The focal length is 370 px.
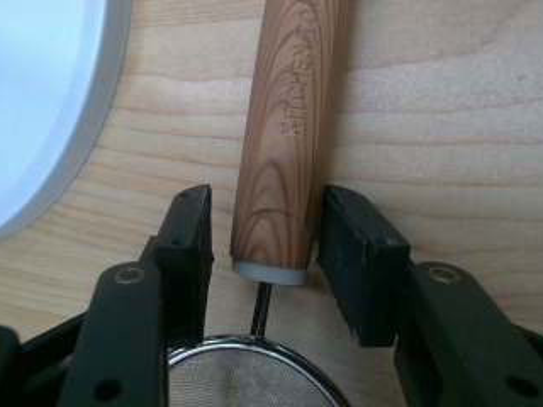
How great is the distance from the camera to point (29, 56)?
136 millimetres

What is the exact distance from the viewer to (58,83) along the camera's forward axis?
132 millimetres

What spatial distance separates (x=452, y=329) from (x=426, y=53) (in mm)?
77

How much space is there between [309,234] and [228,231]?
0.043m

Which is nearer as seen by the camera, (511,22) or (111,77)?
(511,22)

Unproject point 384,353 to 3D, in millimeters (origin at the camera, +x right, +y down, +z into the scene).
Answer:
(33, 44, 110)

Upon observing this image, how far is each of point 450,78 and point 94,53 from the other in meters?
0.114

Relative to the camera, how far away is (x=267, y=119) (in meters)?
0.084

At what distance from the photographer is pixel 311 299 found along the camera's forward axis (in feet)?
0.380

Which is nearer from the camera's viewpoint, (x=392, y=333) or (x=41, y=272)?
(x=392, y=333)

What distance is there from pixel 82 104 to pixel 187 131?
40mm

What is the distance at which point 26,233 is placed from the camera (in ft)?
0.508

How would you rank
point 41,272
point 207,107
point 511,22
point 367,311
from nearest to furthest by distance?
point 367,311 < point 511,22 < point 207,107 < point 41,272

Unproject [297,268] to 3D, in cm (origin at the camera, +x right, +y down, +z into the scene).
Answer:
(0.6, 1.5, 8.6)

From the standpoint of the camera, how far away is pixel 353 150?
11.0cm

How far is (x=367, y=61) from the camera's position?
10.8 centimetres

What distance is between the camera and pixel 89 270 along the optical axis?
0.472ft

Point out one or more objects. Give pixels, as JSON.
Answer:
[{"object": "mesh bowl", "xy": [251, 373]}]
